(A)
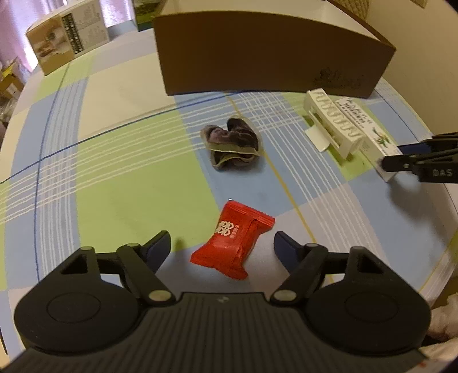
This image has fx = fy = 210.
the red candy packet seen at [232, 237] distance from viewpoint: 16.6 cm
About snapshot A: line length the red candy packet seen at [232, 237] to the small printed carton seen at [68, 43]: 52.1 cm
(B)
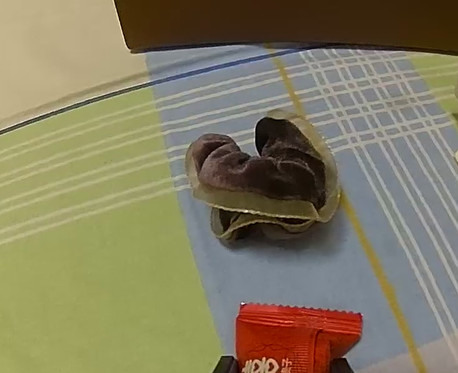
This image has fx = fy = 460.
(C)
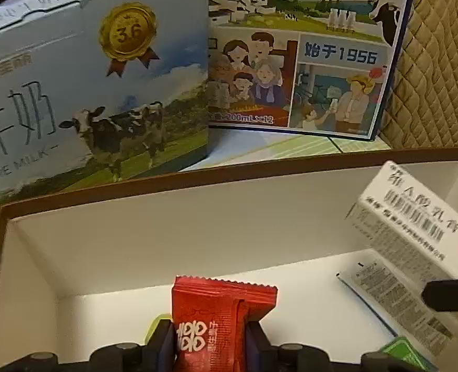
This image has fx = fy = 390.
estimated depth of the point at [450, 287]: 16.6 cm
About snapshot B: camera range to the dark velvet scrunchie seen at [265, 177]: 15.6 cm
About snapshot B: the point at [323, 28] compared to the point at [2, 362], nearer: the point at [2, 362]
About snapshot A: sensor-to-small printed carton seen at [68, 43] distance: 30.4 cm
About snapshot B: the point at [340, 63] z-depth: 25.3 cm
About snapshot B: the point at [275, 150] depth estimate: 18.3 cm
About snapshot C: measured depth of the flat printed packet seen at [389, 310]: 28.5 cm
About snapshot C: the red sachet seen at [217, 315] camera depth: 14.2 cm
